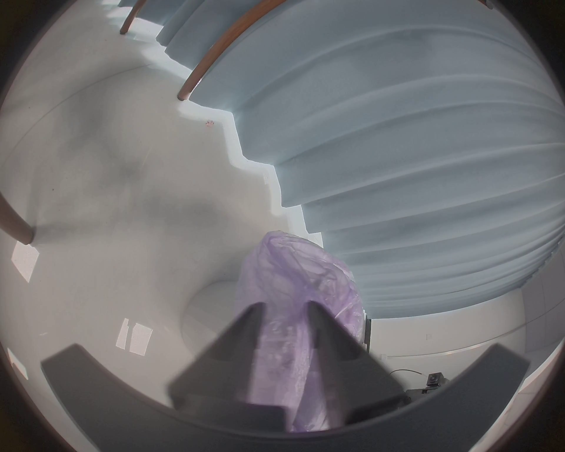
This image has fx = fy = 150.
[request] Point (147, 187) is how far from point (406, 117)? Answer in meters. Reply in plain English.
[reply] Point (406, 117) and point (147, 187) sit about 0.603 meters from each other.
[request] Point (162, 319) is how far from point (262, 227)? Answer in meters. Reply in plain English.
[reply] Point (262, 227) and point (162, 319) sit about 0.332 meters from each other.
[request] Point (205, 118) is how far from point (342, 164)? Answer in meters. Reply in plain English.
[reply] Point (342, 164) and point (205, 118) sit about 0.388 meters from each other.
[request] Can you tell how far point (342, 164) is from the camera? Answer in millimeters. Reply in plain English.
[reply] The distance between the lens and point (342, 164) is 386 millimeters.
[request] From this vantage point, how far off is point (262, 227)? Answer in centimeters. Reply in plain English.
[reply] In camera coordinates, point (262, 227) has a depth of 44.6 centimeters.
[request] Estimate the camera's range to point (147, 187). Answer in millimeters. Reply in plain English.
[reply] The depth of point (147, 187) is 206 millimeters.
